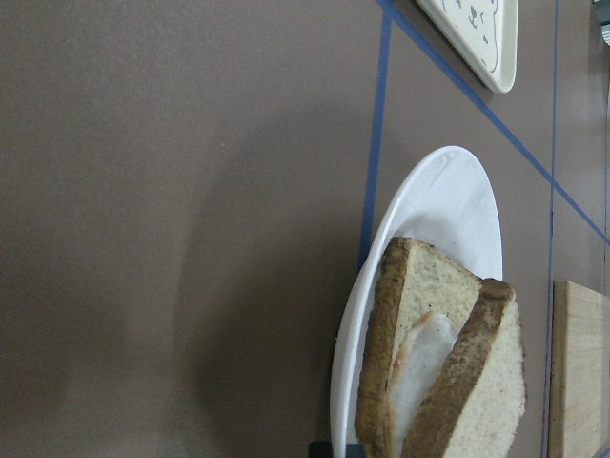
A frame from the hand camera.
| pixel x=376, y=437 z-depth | 7.2 inches |
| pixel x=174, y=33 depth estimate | 6.4 inches |
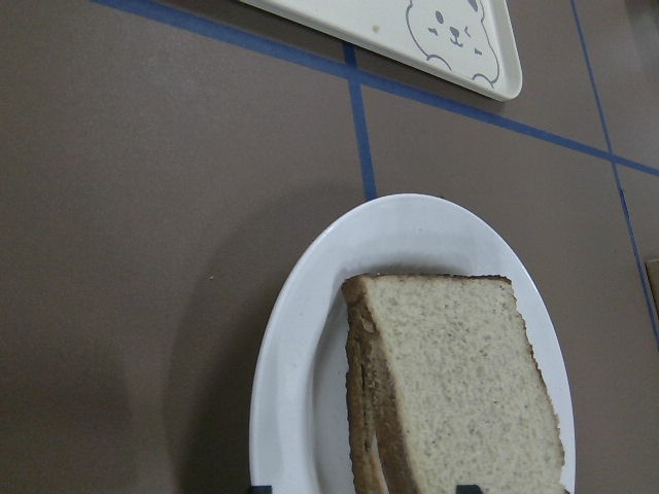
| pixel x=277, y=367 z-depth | 7.2 inches |
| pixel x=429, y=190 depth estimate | 12.4 inches |
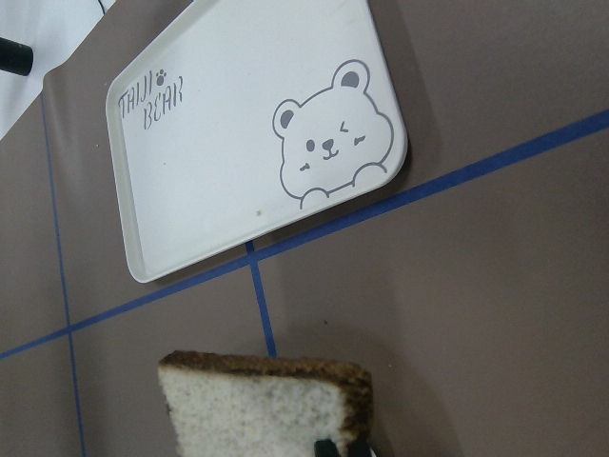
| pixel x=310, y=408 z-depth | 5.8 inches |
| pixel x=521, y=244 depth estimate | 10.9 inches |
